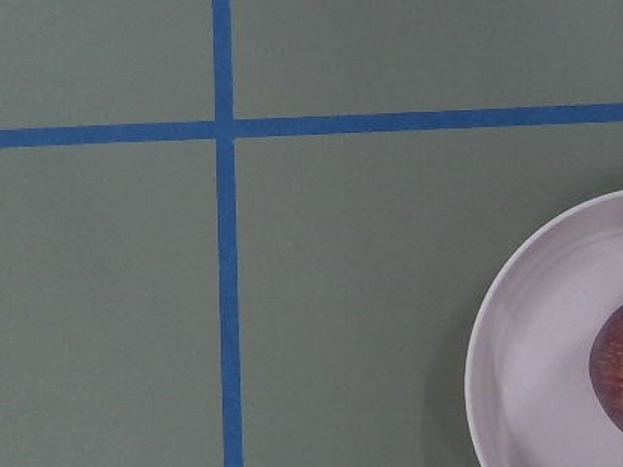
**Question:** Depth reading at the spot at (114, 386) (millimeters)?
**Answer:** ~387 mm

**Question:** How far does the spot at (65, 247) sit from the spot at (280, 44) (millimeters)?
**Answer:** ~162 mm

**Question:** Tell me if the spot at (601, 185) is beyond 200 mm from the camera.
**Answer:** Yes

**Question:** camera to the spot at (180, 387) distance pls
Answer in millimeters.
**Answer:** ~383 mm

**Question:** How far is the spot at (65, 247) from where the picture was taken (millimeters)?
**Answer:** ~397 mm

**Question:** How far is the spot at (280, 44) from where the picture was taken (millimeters)?
**Answer:** ~396 mm

